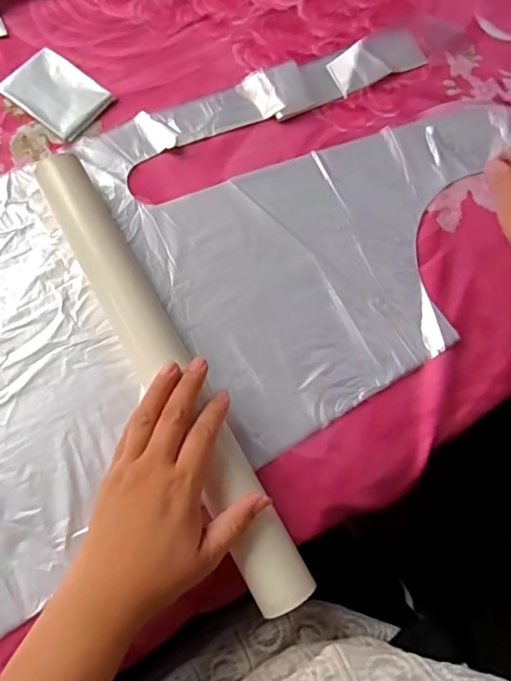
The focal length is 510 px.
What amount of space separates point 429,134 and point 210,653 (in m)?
0.465

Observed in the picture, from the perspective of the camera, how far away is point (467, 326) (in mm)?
431

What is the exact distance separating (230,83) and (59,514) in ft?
1.300

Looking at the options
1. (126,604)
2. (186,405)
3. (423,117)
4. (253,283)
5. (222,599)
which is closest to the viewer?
(126,604)

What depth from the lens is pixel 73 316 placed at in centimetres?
39.0

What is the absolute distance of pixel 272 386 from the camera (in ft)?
1.307

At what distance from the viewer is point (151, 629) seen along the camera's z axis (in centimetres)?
33.9

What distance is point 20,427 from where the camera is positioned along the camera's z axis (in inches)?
14.24

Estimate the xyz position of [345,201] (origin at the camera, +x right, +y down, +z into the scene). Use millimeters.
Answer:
(78, -124, 454)

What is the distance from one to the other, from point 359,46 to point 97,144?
26.7 cm

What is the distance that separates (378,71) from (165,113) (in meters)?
0.209

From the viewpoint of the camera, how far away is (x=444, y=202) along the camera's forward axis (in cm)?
46.4

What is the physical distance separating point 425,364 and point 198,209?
22.4cm

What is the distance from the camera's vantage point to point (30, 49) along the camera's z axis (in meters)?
0.445

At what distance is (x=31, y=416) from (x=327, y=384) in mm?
223

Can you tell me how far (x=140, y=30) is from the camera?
0.468 meters

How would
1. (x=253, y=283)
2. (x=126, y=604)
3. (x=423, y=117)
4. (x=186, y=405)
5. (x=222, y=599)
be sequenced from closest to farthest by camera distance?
(x=126, y=604) < (x=186, y=405) < (x=222, y=599) < (x=253, y=283) < (x=423, y=117)

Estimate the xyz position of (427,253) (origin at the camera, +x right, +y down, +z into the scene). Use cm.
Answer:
(14.5, -7.5, 44.8)

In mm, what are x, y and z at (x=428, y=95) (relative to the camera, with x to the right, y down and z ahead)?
(165, -236, 496)

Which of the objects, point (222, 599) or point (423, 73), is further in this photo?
point (423, 73)

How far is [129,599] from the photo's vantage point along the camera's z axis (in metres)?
0.283

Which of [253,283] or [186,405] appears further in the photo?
[253,283]

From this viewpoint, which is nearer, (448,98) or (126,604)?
(126,604)
